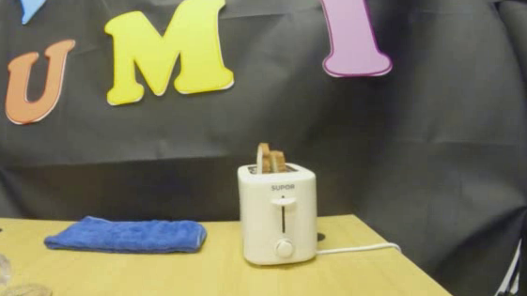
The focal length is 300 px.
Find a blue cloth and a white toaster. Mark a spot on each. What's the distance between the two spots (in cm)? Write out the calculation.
Blue cloth: pixel (93, 235), depth ≈ 62.3 cm
White toaster: pixel (277, 194), depth ≈ 45.4 cm
Gap across the image ≈ 39.0 cm
Depth gap = 62.3 - 45.4 = 16.9 cm
Total distance = sqrt(gap across the image^2 + depth gap^2) = sqrt(39.0^2 + 16.9^2) = 42.5 cm
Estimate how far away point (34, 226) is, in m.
0.749
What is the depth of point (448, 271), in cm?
56.5
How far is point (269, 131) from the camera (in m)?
0.662
